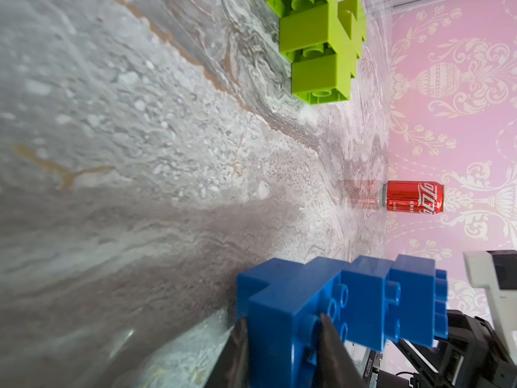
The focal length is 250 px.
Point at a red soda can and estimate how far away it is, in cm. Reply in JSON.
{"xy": [414, 196], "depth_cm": 52.4}
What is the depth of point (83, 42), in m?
0.07
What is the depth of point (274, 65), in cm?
14.9
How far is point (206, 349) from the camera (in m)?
0.11
